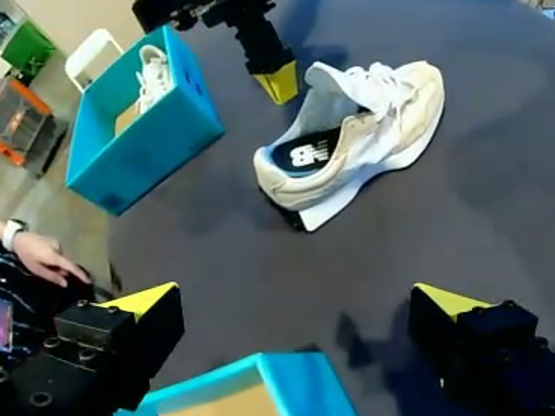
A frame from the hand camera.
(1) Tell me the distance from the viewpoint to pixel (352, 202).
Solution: roughly 40.6 centimetres
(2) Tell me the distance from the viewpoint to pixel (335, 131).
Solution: roughly 37.6 centimetres
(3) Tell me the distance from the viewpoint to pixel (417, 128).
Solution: roughly 35.0 centimetres
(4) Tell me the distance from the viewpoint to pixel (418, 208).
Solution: roughly 36.1 centimetres
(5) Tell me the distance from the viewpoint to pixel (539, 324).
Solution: roughly 24.0 centimetres
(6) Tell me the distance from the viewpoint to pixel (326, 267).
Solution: roughly 38.7 centimetres
